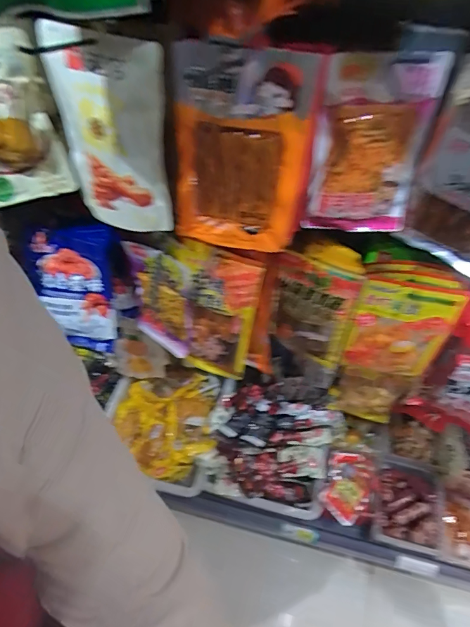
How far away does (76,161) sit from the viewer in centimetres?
61.8

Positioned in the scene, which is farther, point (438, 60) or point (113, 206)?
point (113, 206)

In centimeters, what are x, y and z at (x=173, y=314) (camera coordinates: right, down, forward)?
(-11.8, 0.2, 77.7)

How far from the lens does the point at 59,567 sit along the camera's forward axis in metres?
0.255

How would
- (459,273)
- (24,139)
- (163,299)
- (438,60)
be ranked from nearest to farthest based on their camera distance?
(438,60) → (24,139) → (459,273) → (163,299)

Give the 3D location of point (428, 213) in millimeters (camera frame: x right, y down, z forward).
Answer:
(293, -151, 609)

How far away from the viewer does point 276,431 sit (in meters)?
1.084

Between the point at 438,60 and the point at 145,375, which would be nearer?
the point at 438,60

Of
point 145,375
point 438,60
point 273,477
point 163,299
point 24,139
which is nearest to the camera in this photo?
point 438,60

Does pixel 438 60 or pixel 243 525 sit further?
pixel 243 525

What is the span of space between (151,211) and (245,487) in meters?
0.718

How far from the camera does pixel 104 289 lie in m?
0.765

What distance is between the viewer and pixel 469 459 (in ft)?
3.371

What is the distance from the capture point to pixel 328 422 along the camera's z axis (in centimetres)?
107.5

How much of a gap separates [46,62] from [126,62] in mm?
128

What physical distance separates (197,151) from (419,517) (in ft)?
3.238

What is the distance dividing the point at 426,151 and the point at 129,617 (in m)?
0.620

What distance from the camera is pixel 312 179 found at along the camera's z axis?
1.969 feet

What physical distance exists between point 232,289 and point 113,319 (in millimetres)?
275

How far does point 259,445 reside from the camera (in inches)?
41.31

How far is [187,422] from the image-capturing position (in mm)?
1097

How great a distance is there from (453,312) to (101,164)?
23.40 inches

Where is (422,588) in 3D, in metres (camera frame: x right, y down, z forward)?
(0.517, 0.757, 1.107)
